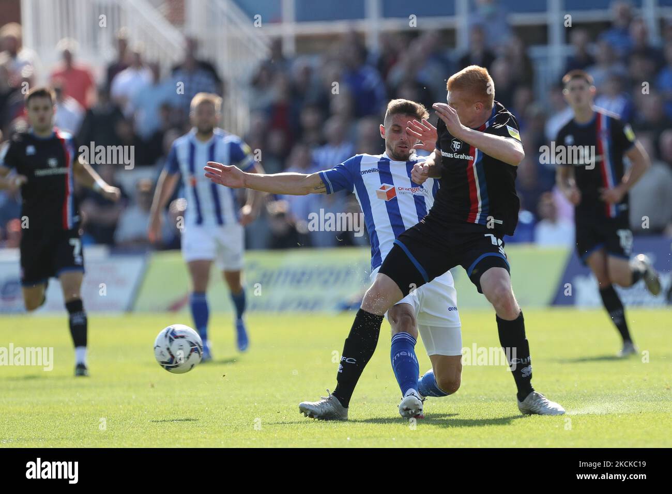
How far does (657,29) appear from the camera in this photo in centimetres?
2278

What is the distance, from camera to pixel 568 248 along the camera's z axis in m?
17.7

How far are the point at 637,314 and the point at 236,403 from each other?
8965mm

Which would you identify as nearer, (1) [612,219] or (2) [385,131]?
(2) [385,131]

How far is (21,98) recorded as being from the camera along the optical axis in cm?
2327

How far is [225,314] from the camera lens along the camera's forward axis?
19359mm

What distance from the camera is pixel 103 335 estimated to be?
1595 centimetres

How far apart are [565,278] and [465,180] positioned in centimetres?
1059

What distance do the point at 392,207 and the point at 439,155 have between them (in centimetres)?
59

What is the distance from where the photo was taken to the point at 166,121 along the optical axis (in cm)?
2222

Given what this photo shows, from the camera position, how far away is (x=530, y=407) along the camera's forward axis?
7297 mm

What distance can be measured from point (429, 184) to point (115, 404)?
3034 mm

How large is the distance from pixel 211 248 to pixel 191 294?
24.0 inches

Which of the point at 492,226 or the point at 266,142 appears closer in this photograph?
the point at 492,226

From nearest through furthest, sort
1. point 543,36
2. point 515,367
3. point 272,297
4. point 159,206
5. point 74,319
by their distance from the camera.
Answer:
point 515,367
point 74,319
point 159,206
point 272,297
point 543,36

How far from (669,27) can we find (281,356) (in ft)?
35.8

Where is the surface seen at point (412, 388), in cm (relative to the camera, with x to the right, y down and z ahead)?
(51, 94, 735)

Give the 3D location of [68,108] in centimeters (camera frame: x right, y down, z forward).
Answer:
(-550, -284, 2261)

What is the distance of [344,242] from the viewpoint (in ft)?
64.1

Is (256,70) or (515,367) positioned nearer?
(515,367)

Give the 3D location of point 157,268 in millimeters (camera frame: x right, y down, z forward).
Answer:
(-3283, 405, 20281)

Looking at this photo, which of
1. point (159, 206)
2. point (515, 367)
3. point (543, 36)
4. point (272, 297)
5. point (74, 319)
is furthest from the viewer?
point (543, 36)

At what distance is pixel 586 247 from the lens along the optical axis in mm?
12344
